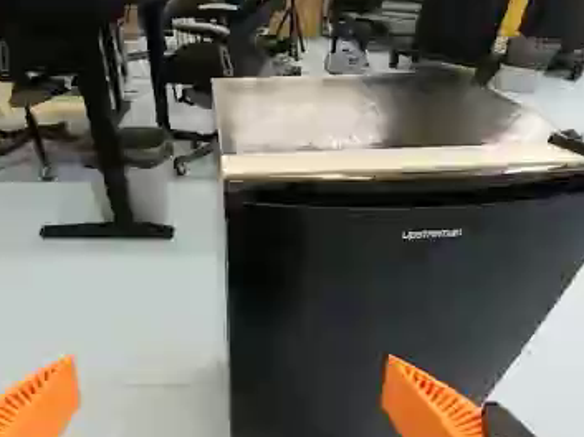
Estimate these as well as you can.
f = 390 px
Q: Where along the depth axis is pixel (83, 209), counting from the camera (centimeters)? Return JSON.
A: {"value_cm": 160.4}
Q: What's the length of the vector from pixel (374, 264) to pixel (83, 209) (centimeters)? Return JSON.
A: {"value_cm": 148.8}
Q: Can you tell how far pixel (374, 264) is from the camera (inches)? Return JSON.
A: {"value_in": 19.4}
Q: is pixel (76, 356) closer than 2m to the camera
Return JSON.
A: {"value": true}
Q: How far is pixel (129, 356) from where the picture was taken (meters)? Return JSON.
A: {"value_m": 0.996}
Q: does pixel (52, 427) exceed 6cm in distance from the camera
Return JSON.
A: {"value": true}
